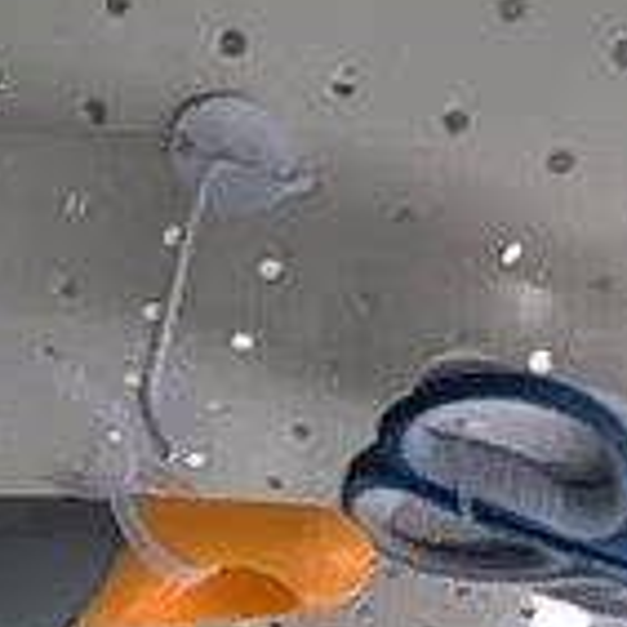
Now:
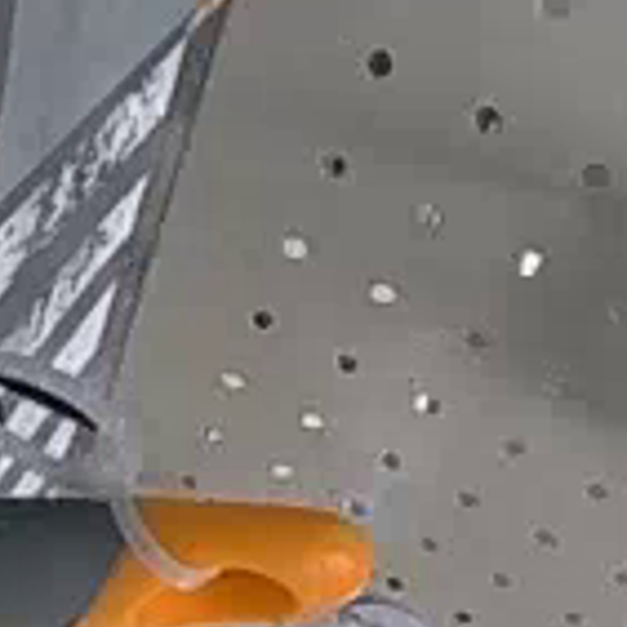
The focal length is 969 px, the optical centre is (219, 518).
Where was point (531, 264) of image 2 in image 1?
[77, 205]
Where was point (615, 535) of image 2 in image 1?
[255, 446]
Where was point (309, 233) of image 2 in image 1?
out of view
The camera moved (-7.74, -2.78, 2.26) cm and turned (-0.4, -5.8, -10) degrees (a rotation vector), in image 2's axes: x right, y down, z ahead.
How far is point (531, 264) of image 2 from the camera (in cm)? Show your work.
Same point in image 1: (77, 205)
Lens distortion: small
Corrected for the turn = (77, 205) rotated by (0.4, 5.8, 10) degrees = (232, 188)
Parallax in x = 232 - 531 = -299 px
Pixels from centre = 232 - 219 = 13 px
Depth = (focal length × move right - pixels from centre × move ahead) / parallax = (969 × (-7.74) - 13 × 2.26) / (-299) = (-7500.06 - 29.38) / (-299) = -7529.44 / (-299) = 25.2 cm
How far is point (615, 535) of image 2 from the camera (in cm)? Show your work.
Same point in image 1: (255, 446)
Lens distortion: small
Corrected for the turn = (255, 446) rotated by (0.4, 5.8, 10) degrees = (366, 455)
Parallax in x = 366 - 615 = -249 px
Pixels from centre = 366 - 219 = 147 px
Depth = (focal length × move right - pixels from centre × move ahead) / parallax = (969 × (-7.74) - 147 × 2.26) / (-249) = (-7500.06 - 332.22) / (-249) = -7832.28 / (-249) = 31.5 cm
